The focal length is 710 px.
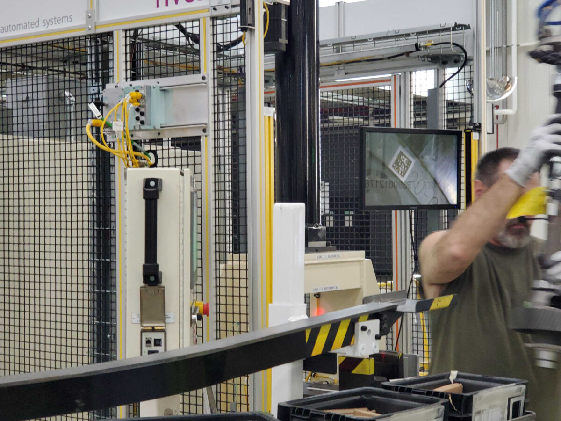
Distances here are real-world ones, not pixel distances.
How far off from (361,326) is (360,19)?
16.1 feet

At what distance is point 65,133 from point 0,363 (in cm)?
127

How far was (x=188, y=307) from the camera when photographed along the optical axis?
114 inches

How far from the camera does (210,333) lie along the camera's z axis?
123 inches

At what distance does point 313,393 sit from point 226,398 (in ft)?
1.39

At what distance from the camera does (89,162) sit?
3498mm

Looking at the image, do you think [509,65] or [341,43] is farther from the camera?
[509,65]

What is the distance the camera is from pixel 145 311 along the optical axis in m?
2.86

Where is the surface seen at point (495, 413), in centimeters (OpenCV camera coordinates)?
(50, 48, 167)

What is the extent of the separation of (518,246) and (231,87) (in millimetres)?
1524

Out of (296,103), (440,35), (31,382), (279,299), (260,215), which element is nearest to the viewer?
(31,382)

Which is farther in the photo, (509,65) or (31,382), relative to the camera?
(509,65)

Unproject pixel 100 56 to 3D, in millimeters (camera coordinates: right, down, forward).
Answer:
(-896, -768, 3516)

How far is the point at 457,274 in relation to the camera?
2235 mm

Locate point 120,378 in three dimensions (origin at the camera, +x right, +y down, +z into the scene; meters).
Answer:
(-0.26, 0.27, 1.13)

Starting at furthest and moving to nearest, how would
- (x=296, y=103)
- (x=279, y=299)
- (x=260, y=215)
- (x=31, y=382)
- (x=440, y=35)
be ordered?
(x=440, y=35), (x=296, y=103), (x=260, y=215), (x=279, y=299), (x=31, y=382)

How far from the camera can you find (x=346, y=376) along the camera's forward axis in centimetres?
297

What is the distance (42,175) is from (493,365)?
246cm

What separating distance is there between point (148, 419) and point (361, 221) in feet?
13.2

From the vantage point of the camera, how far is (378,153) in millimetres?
3700

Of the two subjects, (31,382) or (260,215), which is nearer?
(31,382)

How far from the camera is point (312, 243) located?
356 centimetres

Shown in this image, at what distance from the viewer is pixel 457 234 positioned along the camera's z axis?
7.15 ft
